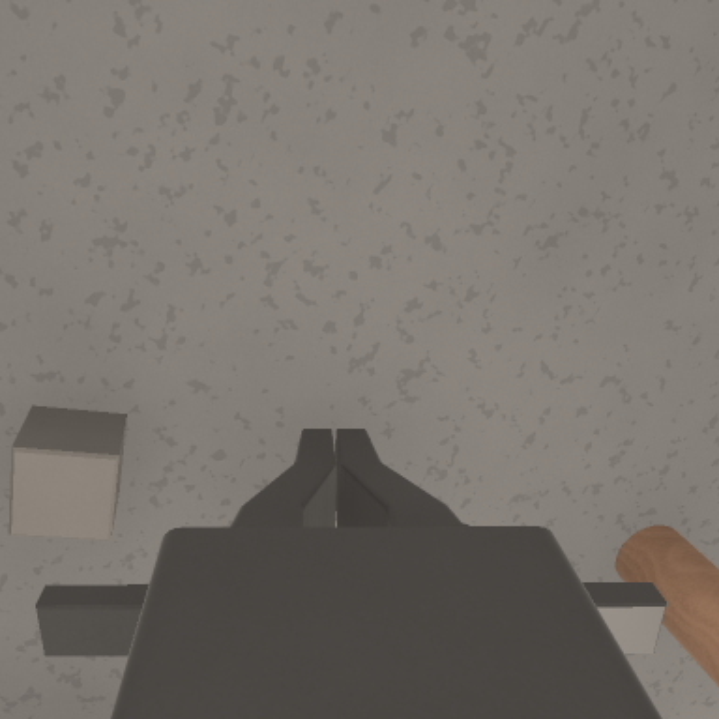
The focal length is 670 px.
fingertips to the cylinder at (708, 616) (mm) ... 106
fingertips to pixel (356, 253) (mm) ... 52
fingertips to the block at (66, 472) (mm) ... 62
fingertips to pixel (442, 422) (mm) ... 35
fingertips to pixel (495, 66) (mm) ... 99
